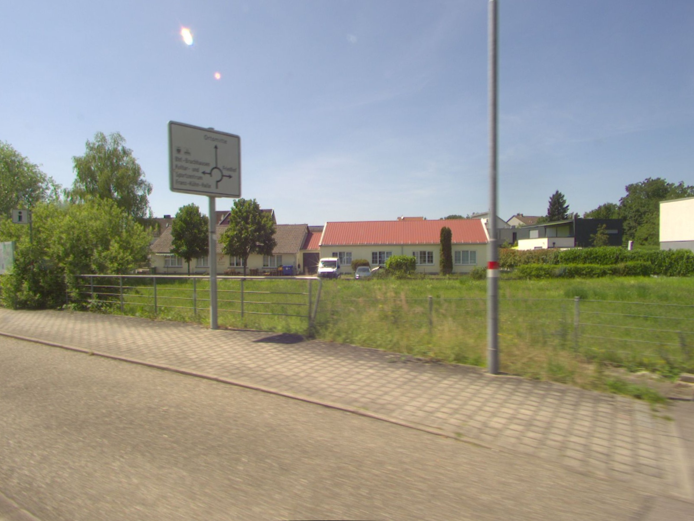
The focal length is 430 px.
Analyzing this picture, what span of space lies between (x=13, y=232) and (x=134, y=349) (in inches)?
424

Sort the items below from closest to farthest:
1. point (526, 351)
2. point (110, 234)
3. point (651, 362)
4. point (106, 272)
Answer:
point (526, 351), point (651, 362), point (106, 272), point (110, 234)

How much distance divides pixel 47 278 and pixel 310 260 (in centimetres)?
4392

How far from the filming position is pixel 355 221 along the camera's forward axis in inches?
2312

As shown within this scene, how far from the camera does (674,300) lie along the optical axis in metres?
21.2

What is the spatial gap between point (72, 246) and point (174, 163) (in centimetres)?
720

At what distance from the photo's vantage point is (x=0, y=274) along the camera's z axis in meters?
12.6

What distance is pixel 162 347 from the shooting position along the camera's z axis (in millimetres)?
6835

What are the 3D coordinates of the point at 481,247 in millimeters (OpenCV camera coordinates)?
(16019, -1492, 51855)

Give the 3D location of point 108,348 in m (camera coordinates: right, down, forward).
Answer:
(-3.93, 1.40, 6.81)

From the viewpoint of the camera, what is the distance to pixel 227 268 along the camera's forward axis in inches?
2186

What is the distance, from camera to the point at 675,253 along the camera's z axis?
37234 mm

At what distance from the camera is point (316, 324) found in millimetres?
7792

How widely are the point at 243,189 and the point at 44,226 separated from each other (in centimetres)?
893

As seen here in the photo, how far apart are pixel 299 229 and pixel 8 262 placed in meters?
45.5

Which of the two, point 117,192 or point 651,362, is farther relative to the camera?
point 117,192

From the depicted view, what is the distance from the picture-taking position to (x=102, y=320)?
9.78m

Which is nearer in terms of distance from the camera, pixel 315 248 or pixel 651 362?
pixel 651 362

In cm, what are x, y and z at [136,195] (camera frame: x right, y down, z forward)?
(-2113, -630, 4193)

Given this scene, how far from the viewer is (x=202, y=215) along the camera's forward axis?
4564 cm

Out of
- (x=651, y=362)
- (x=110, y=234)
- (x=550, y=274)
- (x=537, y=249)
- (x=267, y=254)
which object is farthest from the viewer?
(x=537, y=249)

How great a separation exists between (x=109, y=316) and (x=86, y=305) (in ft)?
9.13

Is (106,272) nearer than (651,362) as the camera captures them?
No
